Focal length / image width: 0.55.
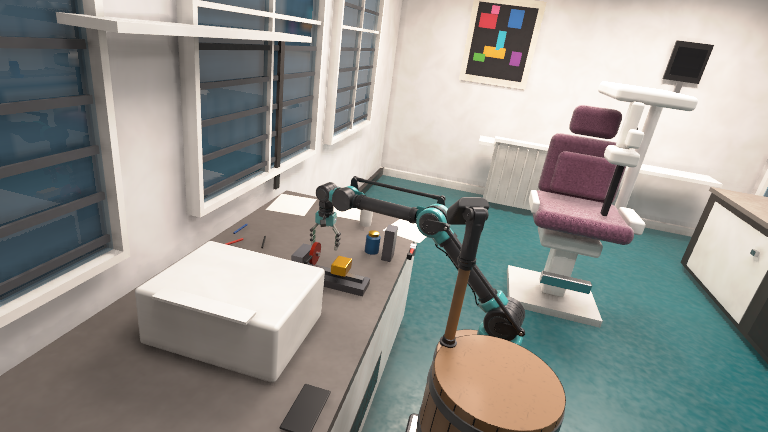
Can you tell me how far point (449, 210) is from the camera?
1194 mm

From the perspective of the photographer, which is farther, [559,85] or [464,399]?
[559,85]

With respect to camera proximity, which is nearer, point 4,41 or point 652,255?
point 4,41

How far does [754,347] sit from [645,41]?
3458 mm

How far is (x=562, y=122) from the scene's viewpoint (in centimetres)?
546.6

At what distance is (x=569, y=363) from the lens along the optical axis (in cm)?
287.6

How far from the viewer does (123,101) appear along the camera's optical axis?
1609mm

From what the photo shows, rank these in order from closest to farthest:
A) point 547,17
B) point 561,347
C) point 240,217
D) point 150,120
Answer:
point 150,120 → point 240,217 → point 561,347 → point 547,17

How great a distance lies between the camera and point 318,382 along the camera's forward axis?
1.397m

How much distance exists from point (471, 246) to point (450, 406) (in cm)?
41.2

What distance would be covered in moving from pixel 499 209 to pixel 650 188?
193.1 cm

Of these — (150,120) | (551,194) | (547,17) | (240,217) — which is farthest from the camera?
(547,17)

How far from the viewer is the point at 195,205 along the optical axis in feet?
6.831

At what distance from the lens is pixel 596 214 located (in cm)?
317.0

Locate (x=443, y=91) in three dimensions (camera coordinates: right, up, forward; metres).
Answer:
(0.785, 1.643, 5.688)

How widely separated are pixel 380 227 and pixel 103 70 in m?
1.578

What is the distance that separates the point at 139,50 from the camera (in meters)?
1.631

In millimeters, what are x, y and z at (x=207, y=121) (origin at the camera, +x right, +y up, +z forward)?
(-838, 448, 2045)

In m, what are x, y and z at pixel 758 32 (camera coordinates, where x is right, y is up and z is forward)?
(4.064, 1.991, 4.677)

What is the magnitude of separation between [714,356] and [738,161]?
3.162 m

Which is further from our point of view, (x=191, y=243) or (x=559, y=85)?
(x=559, y=85)

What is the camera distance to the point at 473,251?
3.803 ft

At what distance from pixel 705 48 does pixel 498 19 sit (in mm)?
2291
